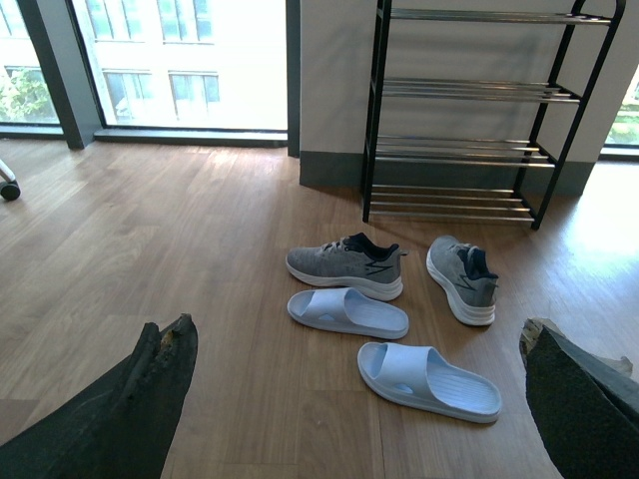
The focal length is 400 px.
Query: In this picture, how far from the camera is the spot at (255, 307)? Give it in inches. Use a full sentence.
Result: The camera is separated from the spot at (255, 307) by 33 in.
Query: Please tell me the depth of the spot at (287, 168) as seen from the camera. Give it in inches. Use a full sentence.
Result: The estimated depth of the spot at (287, 168) from the camera is 58 in.
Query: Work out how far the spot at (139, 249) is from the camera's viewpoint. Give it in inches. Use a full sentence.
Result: The distance between the lens and the spot at (139, 249) is 40 in.
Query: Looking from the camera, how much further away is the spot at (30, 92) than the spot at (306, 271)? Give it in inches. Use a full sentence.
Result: Along the viewing axis, the spot at (30, 92) lies beyond the spot at (306, 271) by 36 in.
